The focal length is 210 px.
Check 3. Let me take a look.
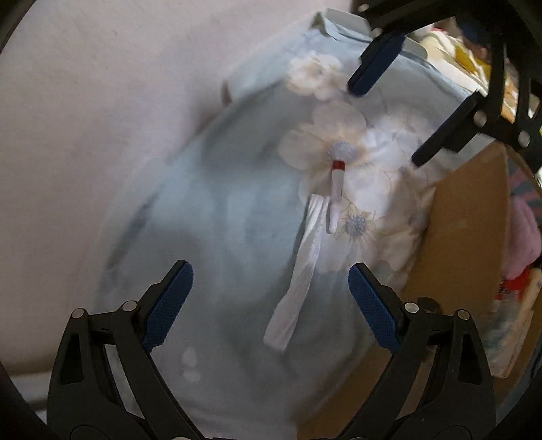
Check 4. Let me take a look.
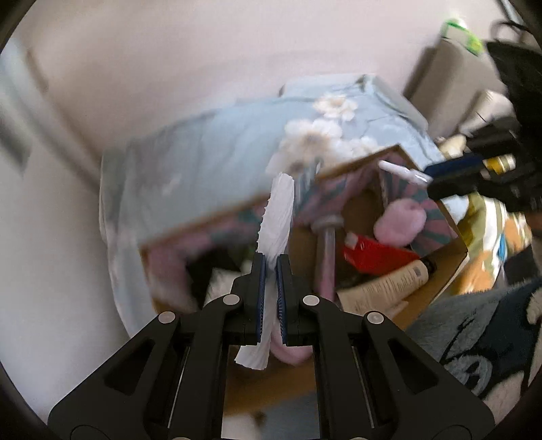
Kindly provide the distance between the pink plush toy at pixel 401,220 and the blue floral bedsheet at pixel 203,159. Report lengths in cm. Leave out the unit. 31.4
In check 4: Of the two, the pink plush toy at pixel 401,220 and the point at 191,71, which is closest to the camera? pink plush toy at pixel 401,220
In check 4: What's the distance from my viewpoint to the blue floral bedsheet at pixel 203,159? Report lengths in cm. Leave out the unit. 33.6
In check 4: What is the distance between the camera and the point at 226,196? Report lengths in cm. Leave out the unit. 31.5
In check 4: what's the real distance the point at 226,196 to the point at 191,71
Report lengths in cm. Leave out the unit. 22.3
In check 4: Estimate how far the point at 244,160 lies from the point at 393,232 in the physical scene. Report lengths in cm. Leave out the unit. 26.0
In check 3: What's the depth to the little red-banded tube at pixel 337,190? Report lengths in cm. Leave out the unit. 20.8
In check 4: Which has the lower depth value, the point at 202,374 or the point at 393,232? point at 202,374
